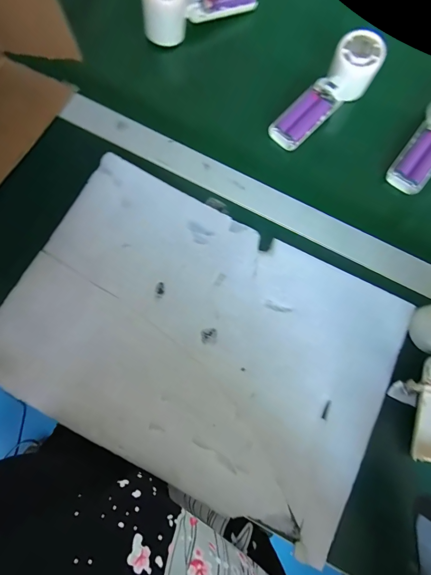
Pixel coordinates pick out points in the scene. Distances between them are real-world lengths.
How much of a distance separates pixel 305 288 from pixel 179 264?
146mm

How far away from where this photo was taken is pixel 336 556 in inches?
12.28

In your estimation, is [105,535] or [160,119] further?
[160,119]

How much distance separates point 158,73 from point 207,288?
36.0 cm

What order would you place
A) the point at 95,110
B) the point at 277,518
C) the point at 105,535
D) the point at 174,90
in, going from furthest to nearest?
the point at 174,90 → the point at 95,110 → the point at 277,518 → the point at 105,535

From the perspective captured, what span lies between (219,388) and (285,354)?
0.080 metres

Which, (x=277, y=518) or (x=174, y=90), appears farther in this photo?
(x=174, y=90)

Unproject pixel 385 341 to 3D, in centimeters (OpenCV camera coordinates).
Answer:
(18.6, 5.9, 32.3)

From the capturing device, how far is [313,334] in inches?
12.75

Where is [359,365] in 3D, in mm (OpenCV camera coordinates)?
(155, 83, 318)

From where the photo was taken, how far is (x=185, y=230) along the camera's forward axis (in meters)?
0.344

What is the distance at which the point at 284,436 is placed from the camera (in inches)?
11.86

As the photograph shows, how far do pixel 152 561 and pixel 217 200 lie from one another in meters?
0.348

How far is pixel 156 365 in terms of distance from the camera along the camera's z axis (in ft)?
1.034

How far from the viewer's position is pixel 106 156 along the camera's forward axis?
352 mm

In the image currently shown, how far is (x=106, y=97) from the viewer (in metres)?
0.430

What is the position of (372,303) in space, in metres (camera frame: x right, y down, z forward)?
(0.176, 0.018, 0.332)

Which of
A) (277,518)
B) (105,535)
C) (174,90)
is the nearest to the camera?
(105,535)

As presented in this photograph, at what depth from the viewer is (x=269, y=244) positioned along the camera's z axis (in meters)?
0.349

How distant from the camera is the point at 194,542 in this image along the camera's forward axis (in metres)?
0.231

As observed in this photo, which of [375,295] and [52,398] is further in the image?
[375,295]

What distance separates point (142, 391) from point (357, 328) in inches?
9.49

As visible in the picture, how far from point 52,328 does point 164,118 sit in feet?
1.280
